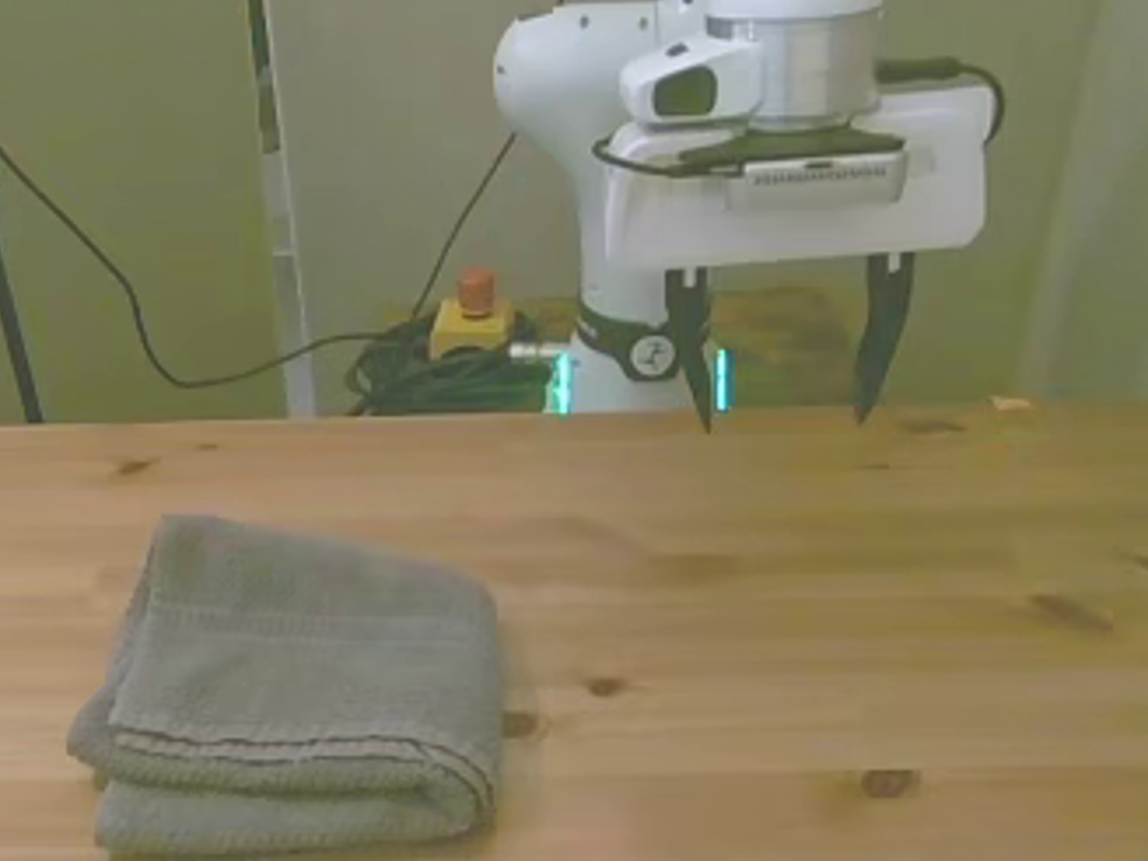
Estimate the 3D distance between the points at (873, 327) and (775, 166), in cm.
10.8
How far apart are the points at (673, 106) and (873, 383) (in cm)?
19.8
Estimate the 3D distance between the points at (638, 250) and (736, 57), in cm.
10.8
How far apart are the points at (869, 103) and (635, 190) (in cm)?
12.0
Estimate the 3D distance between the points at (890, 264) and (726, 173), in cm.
10.4
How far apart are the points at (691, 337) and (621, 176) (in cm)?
10.2
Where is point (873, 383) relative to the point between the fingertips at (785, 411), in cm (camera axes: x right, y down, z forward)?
4.3, -1.4, -2.1
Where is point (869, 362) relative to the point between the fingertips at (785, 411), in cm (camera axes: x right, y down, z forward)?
3.9, -2.5, -2.7
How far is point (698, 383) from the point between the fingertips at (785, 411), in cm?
5.8
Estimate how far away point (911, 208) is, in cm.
71.3
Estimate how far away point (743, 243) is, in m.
0.724
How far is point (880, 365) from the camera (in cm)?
76.0
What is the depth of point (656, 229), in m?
0.722
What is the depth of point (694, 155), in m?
0.699
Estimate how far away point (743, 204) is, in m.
0.715
